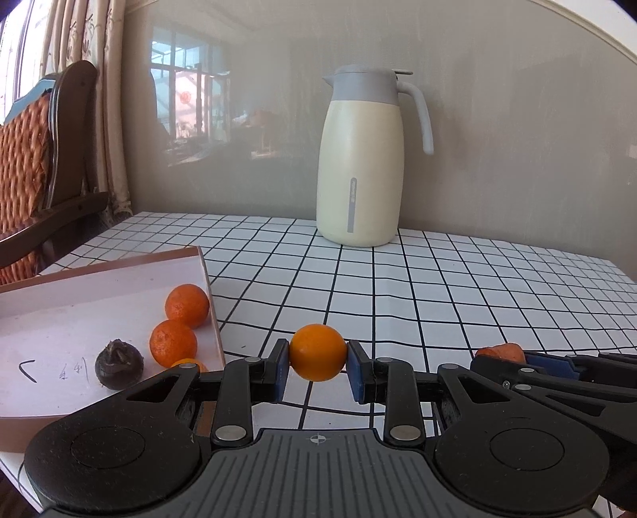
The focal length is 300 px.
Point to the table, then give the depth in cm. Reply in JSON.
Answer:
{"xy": [458, 295], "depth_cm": 32.8}

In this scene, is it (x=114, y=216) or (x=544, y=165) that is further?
(x=114, y=216)

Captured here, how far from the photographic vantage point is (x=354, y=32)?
1.304ft

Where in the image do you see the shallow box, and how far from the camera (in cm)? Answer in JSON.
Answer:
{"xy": [80, 315], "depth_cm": 25.3}

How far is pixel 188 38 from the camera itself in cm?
42.9

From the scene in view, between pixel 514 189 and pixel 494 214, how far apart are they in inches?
2.73

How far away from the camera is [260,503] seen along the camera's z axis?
40 millimetres

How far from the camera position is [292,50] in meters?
0.43

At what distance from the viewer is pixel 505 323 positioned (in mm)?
279

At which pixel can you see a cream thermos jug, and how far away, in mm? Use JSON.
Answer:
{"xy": [360, 159], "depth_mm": 380}

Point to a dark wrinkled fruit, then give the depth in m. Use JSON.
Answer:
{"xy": [118, 363], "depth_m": 0.178}

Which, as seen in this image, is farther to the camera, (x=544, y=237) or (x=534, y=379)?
(x=544, y=237)

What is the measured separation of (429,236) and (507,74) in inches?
14.29

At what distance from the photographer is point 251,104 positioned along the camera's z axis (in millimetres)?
490

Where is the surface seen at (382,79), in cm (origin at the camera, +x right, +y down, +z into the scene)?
(8.7, -26.7, 33.5)

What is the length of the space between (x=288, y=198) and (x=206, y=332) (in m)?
0.37

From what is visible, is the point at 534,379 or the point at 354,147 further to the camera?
the point at 354,147

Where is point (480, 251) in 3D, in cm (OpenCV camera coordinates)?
(27.4, -4.1, 45.0)

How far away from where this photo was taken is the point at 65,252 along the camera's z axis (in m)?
0.46

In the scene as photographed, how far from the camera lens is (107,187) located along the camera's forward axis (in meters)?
0.56

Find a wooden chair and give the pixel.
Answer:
(40, 159)

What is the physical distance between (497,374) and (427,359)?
11.0 cm
